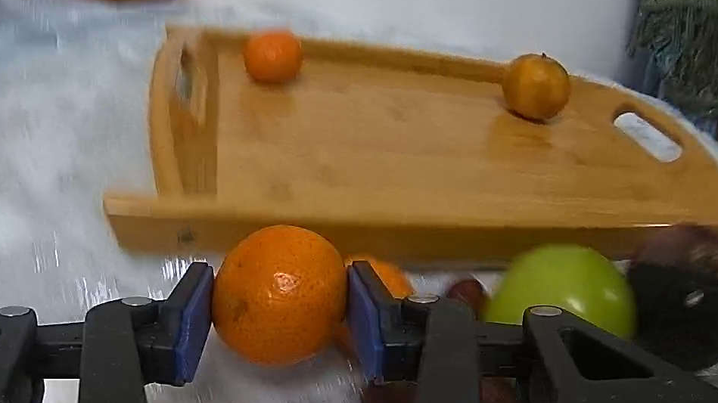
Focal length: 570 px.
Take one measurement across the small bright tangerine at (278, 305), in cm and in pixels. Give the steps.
True span ≈ 3.8 cm
Edge pixels: (278, 225), (278, 364)
Span in the image = 364 − 225 = 139 px
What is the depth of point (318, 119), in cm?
33.8
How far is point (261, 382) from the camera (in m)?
0.17
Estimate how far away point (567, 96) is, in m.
0.38
